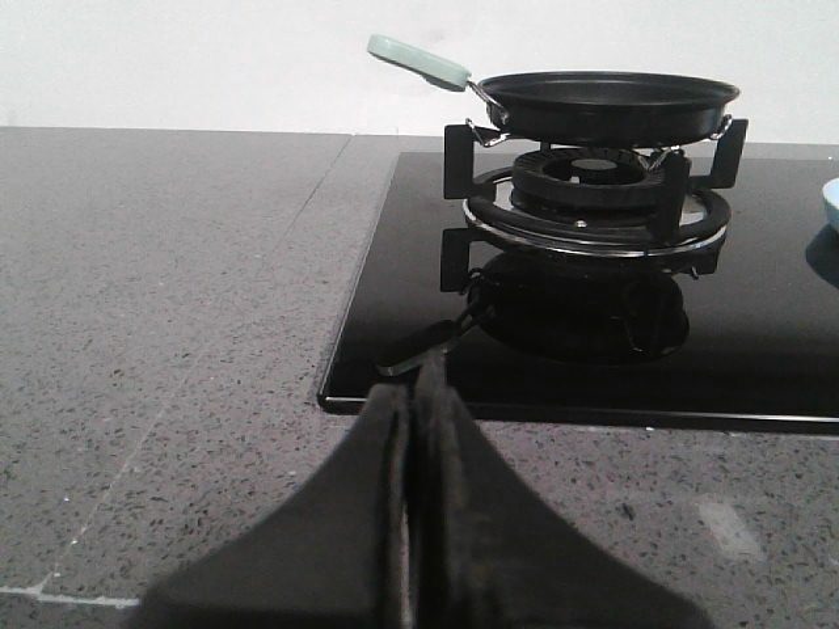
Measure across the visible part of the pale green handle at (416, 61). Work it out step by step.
Real span ≈ 6.2 cm
Edge pixels: (369, 43), (466, 82)
Span in pixels = √((466 - 369)² + (82 - 43)²) = 105 px
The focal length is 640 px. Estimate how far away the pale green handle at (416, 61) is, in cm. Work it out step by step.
Depth = focal length × real span / span in pixels = 640 × 6.2 / 105 = 37.8 cm
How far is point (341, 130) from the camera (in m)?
0.71
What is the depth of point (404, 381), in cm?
26.6
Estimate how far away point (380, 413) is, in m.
0.10
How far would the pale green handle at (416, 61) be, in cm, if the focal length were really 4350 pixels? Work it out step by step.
Depth = focal length × real span / span in pixels = 4350 × 6.2 / 105 = 256.9 cm
